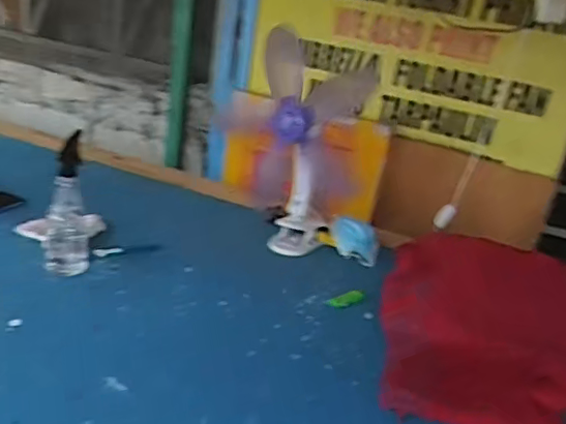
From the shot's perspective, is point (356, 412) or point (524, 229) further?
point (524, 229)

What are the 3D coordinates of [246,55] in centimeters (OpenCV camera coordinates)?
(-9.4, -40.4, 158.8)

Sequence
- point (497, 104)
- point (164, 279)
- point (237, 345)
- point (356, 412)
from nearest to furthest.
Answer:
point (356, 412) → point (237, 345) → point (164, 279) → point (497, 104)

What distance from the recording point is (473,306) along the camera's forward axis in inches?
41.61

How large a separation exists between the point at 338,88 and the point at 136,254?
518 millimetres

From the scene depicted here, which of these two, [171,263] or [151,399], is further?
[171,263]

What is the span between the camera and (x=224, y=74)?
1647mm

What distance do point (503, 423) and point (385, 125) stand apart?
777 mm

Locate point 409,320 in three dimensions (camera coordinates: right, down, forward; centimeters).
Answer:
(22.8, 19.6, 112.4)

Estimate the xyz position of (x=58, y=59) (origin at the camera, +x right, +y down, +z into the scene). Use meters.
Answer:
(-0.738, -0.502, 2.009)

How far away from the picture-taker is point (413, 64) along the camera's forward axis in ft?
4.71

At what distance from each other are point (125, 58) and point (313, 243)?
40.27 inches

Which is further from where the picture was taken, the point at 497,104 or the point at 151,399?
the point at 497,104

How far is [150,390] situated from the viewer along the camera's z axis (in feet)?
2.76

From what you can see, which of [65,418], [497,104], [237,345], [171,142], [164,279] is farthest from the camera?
[171,142]

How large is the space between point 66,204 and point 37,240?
146mm

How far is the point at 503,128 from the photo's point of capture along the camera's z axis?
1.45 m

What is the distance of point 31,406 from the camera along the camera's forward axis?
76.4 centimetres

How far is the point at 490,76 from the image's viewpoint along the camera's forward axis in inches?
54.62

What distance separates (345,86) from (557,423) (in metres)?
0.71

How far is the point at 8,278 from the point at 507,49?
1111 millimetres

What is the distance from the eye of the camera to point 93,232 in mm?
1201

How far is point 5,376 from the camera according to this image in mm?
798
